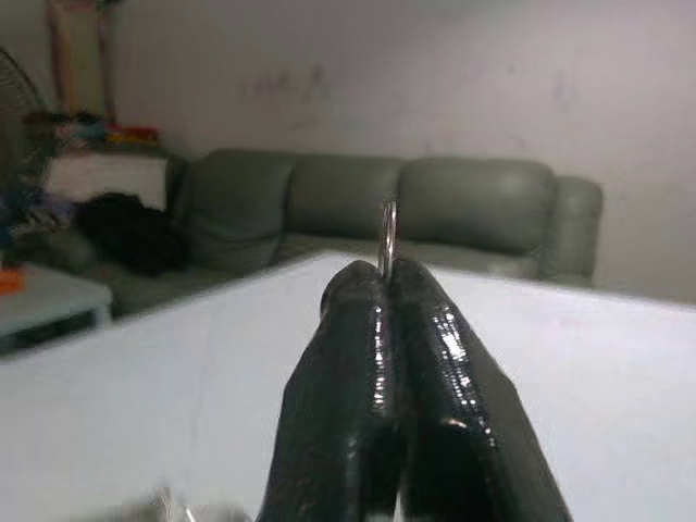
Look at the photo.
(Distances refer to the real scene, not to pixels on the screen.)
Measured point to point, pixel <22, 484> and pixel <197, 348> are twenty centimetres apart.
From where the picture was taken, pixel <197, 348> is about forty-five centimetres away.
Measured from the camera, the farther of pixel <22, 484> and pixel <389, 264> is pixel <22, 484>.
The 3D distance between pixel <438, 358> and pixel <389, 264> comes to four centimetres.
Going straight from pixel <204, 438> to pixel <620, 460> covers thirty centimetres.
